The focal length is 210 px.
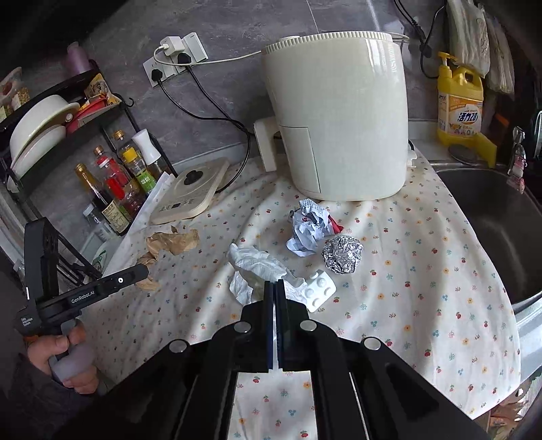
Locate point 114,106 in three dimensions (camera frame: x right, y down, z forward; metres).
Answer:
(-0.434, -0.348, 0.373)

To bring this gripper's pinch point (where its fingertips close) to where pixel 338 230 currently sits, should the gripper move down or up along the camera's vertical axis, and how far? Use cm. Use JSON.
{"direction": "up", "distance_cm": 3.8}

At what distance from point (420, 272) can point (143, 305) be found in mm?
412

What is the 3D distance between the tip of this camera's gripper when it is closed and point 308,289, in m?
0.10

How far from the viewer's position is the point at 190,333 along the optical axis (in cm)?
23.0

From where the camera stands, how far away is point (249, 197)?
404 mm

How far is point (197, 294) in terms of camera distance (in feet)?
0.90

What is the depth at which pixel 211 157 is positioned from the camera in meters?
0.55

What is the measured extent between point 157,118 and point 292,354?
636mm

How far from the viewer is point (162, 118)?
0.47 metres

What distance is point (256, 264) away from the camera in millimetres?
140

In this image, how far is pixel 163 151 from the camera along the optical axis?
0.55 metres

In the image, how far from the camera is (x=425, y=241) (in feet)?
0.70

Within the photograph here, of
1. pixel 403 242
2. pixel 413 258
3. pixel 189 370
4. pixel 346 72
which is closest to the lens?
pixel 189 370

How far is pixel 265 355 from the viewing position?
0.199 feet

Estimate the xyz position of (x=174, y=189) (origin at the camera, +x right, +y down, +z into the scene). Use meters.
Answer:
(-0.252, -0.110, 0.497)

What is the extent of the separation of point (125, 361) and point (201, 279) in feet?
0.65

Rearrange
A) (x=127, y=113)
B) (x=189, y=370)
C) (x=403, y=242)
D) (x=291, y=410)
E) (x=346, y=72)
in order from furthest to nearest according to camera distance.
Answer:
(x=127, y=113) > (x=403, y=242) > (x=346, y=72) > (x=291, y=410) > (x=189, y=370)

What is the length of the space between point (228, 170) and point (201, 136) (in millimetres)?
136

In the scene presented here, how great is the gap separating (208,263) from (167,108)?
17.60 inches

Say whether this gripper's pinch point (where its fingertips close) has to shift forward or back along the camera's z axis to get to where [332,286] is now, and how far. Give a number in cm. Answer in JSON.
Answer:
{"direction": "forward", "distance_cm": 9.1}

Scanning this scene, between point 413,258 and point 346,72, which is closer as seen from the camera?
point 346,72

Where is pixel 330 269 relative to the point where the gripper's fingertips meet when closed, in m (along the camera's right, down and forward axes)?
(0.070, 0.008, 0.109)

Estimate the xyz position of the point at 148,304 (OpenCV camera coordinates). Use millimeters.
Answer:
(-205, 122, 290)

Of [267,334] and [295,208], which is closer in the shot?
[267,334]

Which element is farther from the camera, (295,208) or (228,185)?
(228,185)

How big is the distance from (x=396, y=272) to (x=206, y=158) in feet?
1.78
